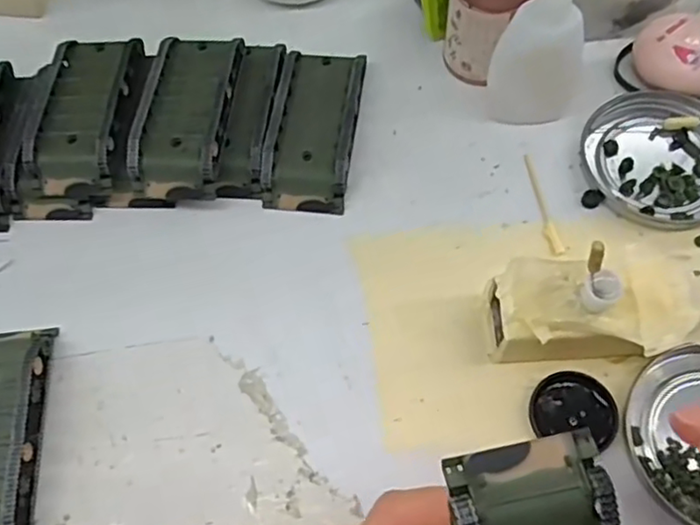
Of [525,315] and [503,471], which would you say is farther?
[525,315]

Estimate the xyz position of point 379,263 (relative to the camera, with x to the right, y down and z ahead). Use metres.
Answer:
(0.015, 0.001, 0.316)

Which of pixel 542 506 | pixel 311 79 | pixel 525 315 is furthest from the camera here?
pixel 311 79

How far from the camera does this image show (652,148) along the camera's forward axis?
335 mm

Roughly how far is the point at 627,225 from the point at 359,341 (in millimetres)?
144

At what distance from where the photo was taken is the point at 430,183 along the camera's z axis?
336 mm

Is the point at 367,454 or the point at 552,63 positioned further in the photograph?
the point at 552,63

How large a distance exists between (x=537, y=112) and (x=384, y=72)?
8.9 cm

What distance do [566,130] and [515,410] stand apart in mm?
155

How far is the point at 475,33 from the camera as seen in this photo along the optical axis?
12.97 inches

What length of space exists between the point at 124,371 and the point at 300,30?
0.22 m

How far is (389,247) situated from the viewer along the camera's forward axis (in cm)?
32.0

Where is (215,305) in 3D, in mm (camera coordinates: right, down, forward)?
(-66, 21, 312)

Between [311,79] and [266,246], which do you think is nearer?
[266,246]

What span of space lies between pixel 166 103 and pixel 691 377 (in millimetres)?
286

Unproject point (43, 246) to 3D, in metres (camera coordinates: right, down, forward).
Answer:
(-0.160, -0.008, 0.333)

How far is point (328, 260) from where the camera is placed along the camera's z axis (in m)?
0.32

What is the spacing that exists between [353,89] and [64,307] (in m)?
0.19

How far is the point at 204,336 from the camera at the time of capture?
30.5cm

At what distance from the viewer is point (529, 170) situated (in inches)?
13.17

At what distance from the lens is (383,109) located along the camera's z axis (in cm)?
35.7

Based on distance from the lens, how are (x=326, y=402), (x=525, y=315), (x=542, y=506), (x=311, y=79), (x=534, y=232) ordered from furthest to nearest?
(x=311, y=79) → (x=534, y=232) → (x=326, y=402) → (x=525, y=315) → (x=542, y=506)

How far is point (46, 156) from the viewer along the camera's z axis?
12.80 inches
